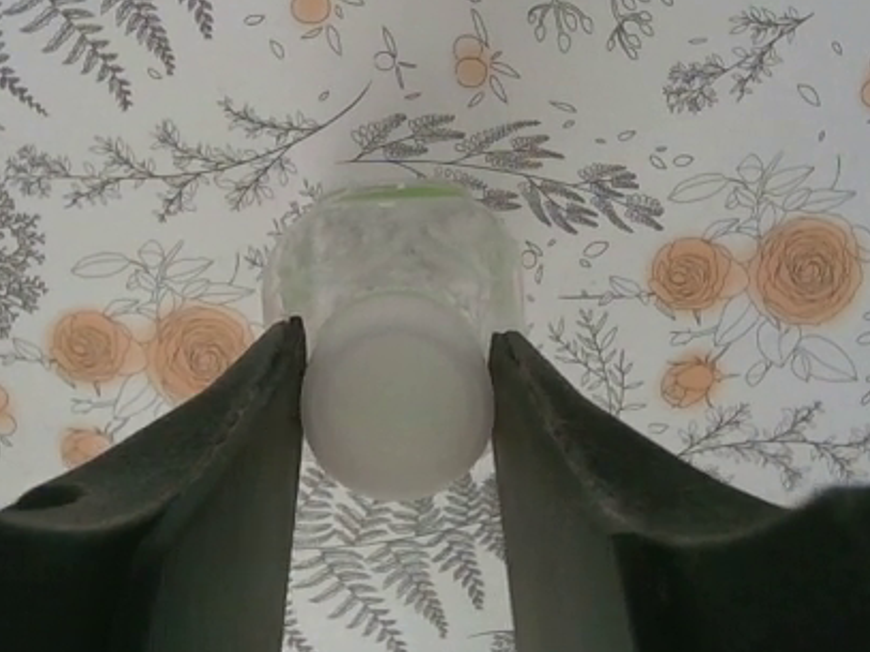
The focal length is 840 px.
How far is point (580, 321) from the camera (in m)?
0.30
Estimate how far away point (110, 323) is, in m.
0.30
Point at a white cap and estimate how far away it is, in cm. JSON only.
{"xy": [396, 400], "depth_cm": 13.7}
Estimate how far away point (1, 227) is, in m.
0.29
